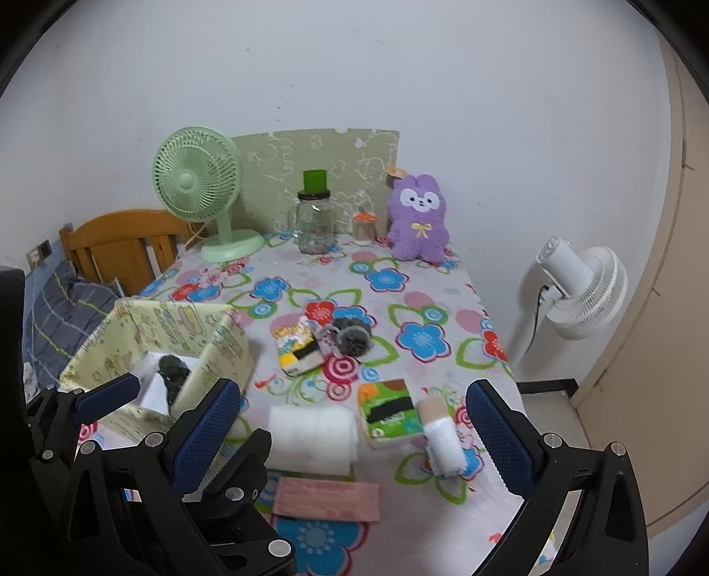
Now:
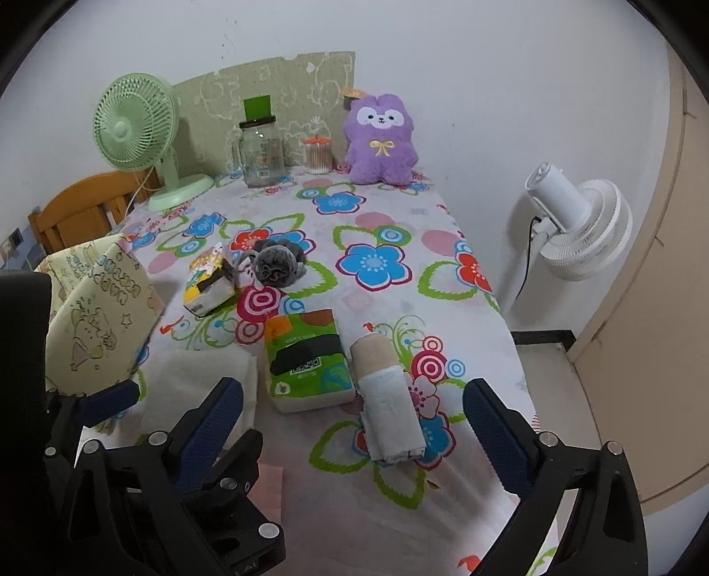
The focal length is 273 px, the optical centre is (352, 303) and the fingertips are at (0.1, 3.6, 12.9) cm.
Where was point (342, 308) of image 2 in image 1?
[405, 376]
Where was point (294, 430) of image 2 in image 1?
[383, 459]
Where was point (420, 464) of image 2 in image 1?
[463, 477]
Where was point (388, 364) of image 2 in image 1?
[442, 416]
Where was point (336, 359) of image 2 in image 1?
[412, 413]
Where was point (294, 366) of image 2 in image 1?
[383, 417]
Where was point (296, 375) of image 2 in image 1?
[386, 423]
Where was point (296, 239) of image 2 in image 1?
[360, 315]
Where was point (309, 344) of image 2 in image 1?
[393, 403]
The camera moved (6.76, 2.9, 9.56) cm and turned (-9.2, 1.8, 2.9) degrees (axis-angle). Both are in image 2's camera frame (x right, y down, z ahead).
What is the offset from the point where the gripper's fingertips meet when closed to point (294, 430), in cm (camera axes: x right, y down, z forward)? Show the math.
Match in image 1: (383, 459)
Lens distortion: too large to triangulate
Estimated depth ~ 16.5 cm
Right of the camera ~ -3.8 cm
Down from the camera ~ 8.5 cm
From the fingertips = (right, down, depth) - fingertips = (-3.8, 8.5, 16.5) - (0.1, 3.6, 12.9) = (-3.9, 4.9, 3.6) cm
Between the fingers? no
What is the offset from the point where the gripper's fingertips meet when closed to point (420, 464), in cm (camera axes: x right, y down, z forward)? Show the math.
Match in image 1: (463, 477)
Lens distortion: too large to triangulate
Estimated depth ~ 14.7 cm
Right of the camera ~ 4.3 cm
Down from the camera ~ 10.2 cm
From the fingertips = (right, down, depth) - fingertips = (4.3, 10.2, 14.7) - (0.1, 3.6, 12.9) = (4.2, 6.6, 1.8) cm
Between the fingers? no
